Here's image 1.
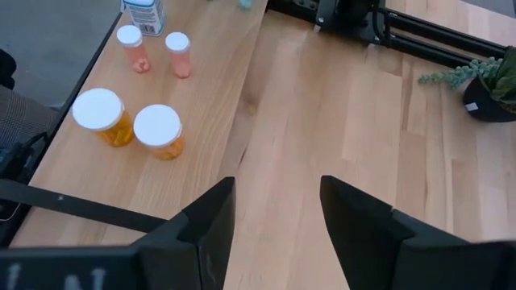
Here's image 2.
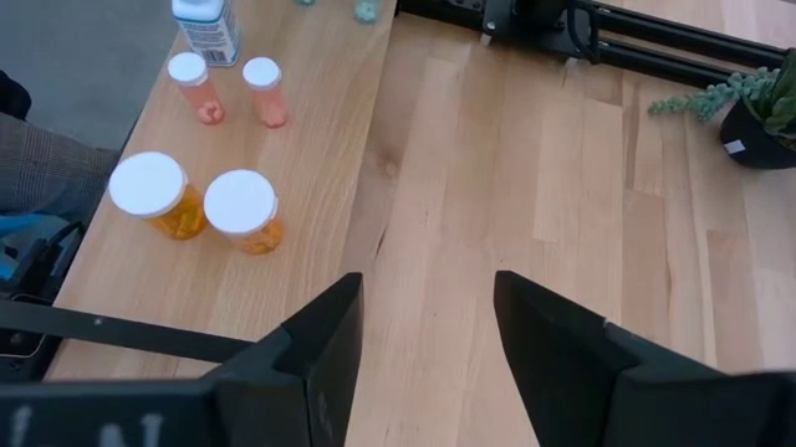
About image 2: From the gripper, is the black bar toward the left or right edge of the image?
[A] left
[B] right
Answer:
A
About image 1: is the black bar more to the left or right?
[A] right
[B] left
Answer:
B
